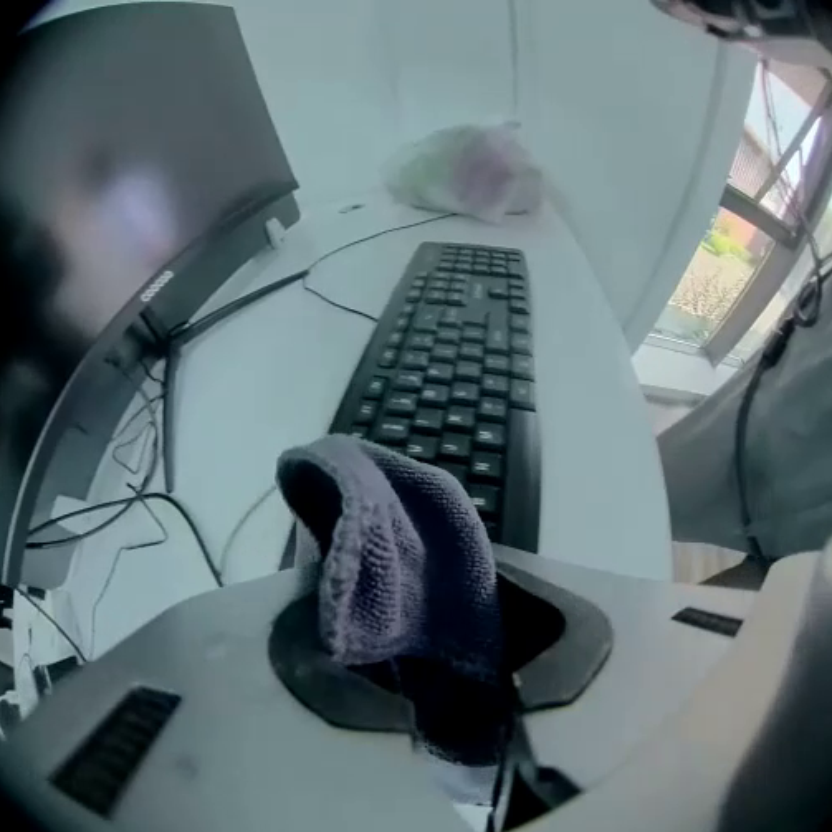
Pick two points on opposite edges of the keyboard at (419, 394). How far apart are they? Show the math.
Real size ≈ 12.4 cm
Endpoints: (345, 393), (535, 398)
Size in pixels = √((535 - 345)² + (398 - 393)²) = 190 px
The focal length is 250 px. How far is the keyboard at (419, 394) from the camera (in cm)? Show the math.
Depth = focal length · real size / size in pixels = 250 · 12.4 / 190 = 16.3 cm
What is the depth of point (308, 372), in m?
0.206
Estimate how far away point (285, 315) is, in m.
0.260
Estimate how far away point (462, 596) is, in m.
0.070
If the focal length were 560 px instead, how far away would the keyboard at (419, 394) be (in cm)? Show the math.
Depth = focal length · real size / size in pixels = 560 · 12.4 / 190 = 36.5 cm
